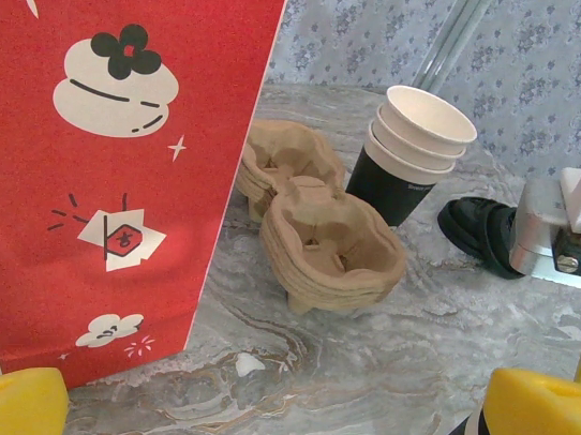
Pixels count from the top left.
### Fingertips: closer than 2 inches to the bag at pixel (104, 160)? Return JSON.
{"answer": false}

